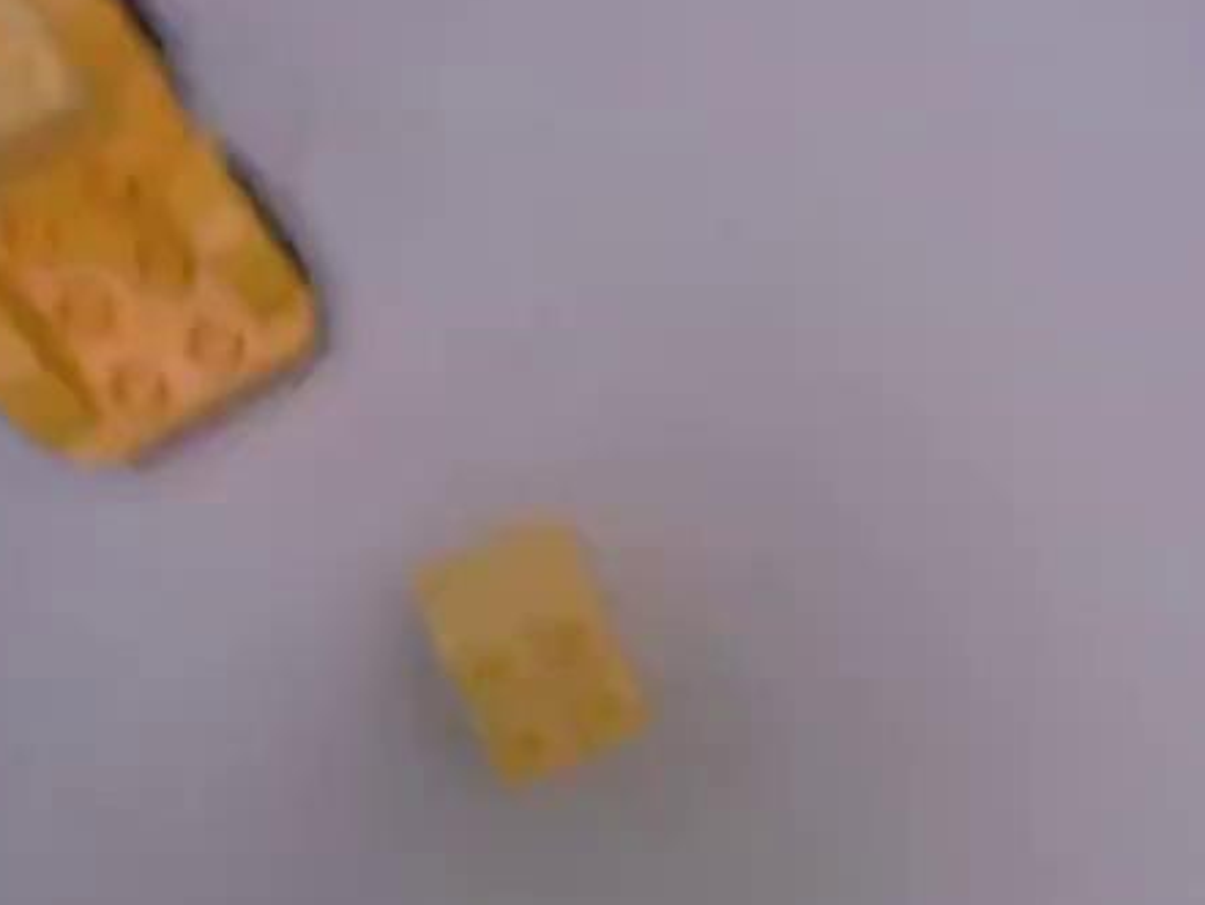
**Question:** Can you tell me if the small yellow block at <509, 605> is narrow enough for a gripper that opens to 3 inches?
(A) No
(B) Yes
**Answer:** B

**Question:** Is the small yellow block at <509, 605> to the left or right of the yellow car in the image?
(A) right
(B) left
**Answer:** A

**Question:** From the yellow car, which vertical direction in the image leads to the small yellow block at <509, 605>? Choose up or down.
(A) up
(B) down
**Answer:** B

